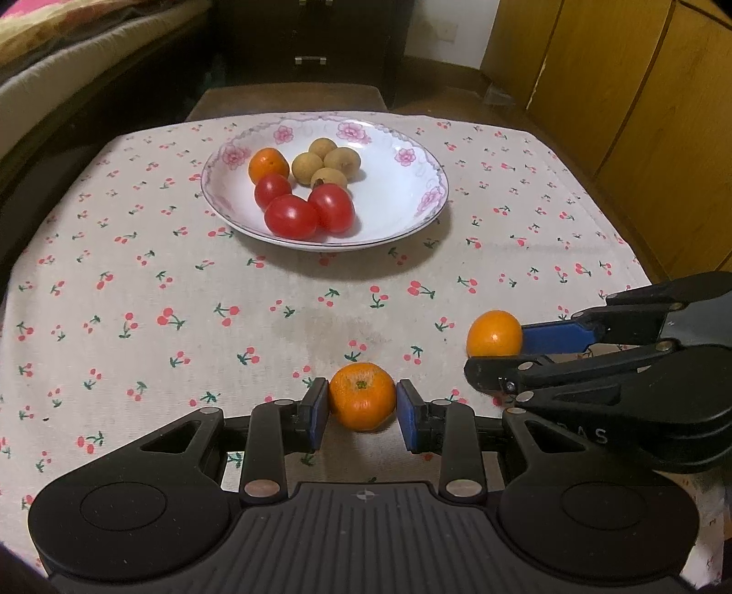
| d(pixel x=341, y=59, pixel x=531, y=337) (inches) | 39.7 |
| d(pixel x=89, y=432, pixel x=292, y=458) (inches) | 4.7 |
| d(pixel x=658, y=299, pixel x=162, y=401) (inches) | 10.6 |
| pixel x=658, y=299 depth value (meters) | 0.129 |
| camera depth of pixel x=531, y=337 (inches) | 7.3 |
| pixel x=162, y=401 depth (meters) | 0.156 |
